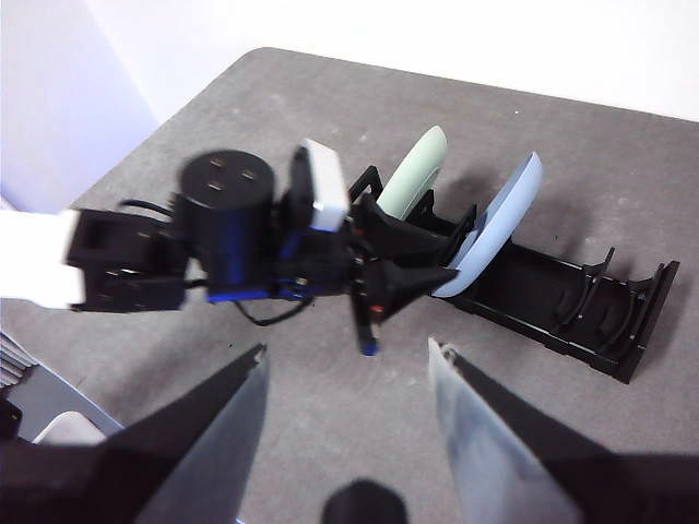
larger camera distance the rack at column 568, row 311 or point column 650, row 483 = the rack at column 568, row 311
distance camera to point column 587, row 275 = 58.8 cm
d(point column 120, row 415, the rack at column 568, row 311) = 56.6 cm
